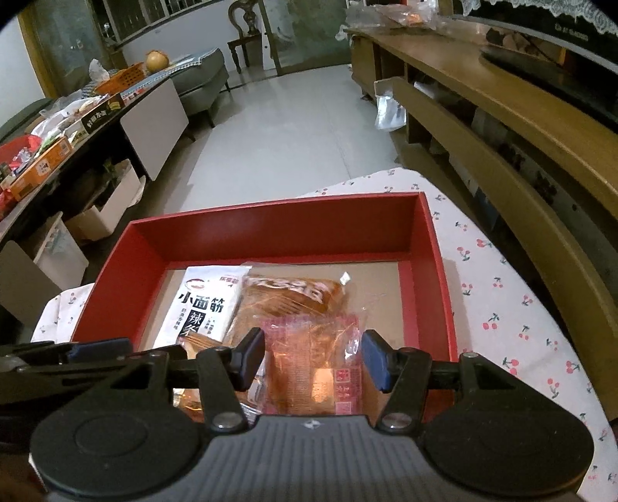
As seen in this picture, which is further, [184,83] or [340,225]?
[184,83]

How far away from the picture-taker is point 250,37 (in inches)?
91.04

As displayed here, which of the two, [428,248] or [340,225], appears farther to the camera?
[340,225]

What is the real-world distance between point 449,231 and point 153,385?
28.1 cm

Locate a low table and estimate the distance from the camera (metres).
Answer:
[154, 127], 0.909 metres

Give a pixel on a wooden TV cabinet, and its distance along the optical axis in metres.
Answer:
(502,97), 0.216 metres

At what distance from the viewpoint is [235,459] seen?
0.04 metres

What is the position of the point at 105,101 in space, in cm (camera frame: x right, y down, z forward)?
(-59.7, -48.3, 57.5)

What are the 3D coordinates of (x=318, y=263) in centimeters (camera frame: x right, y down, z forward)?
(1.0, -0.2, 26.5)

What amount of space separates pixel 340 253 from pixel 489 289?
0.14 meters

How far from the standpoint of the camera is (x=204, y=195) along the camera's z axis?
945 mm

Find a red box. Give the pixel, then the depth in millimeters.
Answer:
(270, 216), 234 millimeters

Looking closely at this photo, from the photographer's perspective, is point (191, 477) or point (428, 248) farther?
point (428, 248)

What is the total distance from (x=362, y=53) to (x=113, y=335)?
4.044 ft

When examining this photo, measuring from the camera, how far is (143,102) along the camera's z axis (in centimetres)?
80.8

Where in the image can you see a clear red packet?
(317,347)

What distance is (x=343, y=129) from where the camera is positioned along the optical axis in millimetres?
1065

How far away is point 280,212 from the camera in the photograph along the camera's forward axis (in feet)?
0.76

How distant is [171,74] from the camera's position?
105.8 centimetres

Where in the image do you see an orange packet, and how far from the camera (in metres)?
[293,297], 0.210 metres

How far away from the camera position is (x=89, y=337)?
0.20 m

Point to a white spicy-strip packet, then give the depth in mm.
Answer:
(209, 304), 237 mm

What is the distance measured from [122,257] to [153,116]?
0.96 metres
